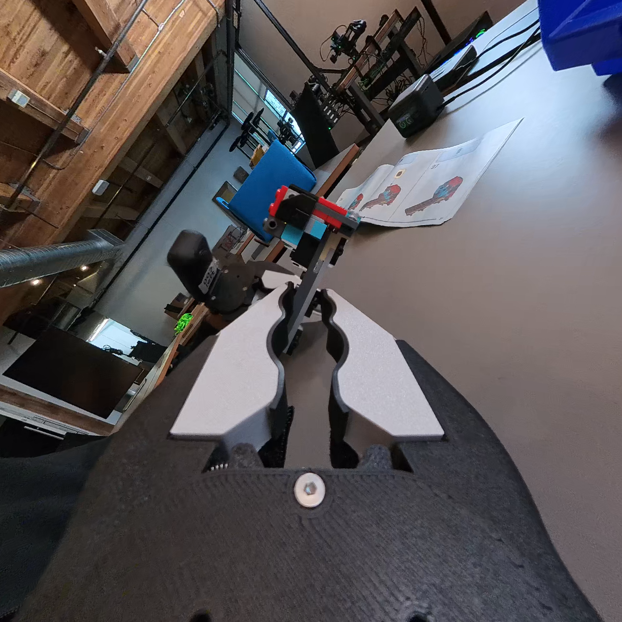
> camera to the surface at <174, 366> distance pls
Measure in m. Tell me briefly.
2.03 m from the camera.
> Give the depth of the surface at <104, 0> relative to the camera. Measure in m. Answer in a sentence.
It's about 2.68 m away.
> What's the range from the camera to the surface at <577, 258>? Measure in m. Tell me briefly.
0.15 m or so.
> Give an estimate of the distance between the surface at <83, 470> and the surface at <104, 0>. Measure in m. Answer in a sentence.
My estimate is 4.53 m.
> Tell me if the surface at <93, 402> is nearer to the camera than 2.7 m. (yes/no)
yes
